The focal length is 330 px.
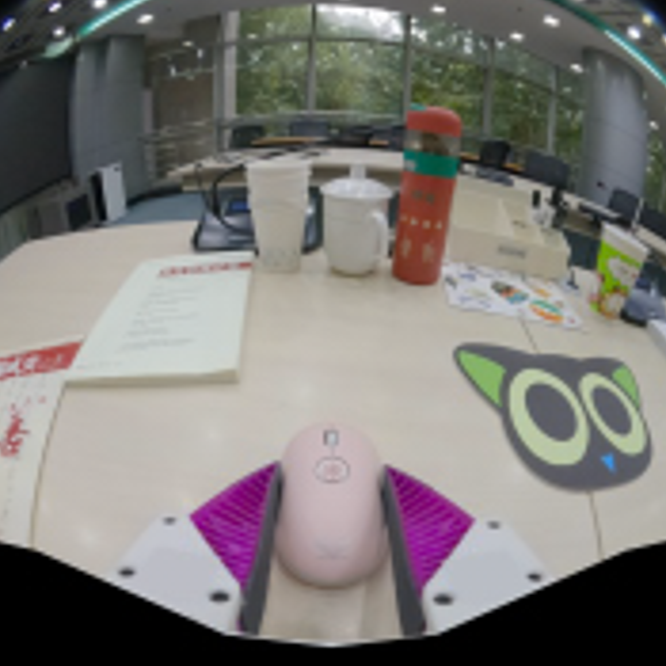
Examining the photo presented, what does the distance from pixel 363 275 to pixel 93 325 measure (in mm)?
344

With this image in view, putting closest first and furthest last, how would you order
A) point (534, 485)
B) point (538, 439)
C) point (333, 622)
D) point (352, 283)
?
point (333, 622) → point (534, 485) → point (538, 439) → point (352, 283)

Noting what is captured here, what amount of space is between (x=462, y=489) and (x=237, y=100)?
5.51 m

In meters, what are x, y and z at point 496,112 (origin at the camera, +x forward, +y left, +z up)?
(3.834, -2.544, 3.477)

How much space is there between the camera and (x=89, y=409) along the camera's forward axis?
0.726 feet

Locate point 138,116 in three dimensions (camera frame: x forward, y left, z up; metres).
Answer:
(3.613, 2.990, 3.409)

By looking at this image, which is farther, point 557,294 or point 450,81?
point 450,81

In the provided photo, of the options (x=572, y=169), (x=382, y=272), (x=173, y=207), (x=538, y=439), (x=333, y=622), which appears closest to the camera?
(x=333, y=622)

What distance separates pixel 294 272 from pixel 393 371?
0.688 ft

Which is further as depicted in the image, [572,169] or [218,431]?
[572,169]

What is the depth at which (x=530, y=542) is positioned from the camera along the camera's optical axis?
150 millimetres

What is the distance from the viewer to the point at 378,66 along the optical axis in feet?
11.97

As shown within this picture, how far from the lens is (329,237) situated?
1.299ft

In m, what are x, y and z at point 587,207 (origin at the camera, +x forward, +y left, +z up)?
(1.232, -1.314, 0.665)

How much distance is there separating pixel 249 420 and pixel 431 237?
0.29m

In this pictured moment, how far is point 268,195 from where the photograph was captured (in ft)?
1.17

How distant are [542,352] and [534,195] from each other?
0.35 meters

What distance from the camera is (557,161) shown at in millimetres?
2274

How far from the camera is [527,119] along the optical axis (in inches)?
148.69

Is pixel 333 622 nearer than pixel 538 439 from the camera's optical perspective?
Yes

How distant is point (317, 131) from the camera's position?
354.2 cm

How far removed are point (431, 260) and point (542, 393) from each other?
20.7cm

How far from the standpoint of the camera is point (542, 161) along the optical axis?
2.34 meters
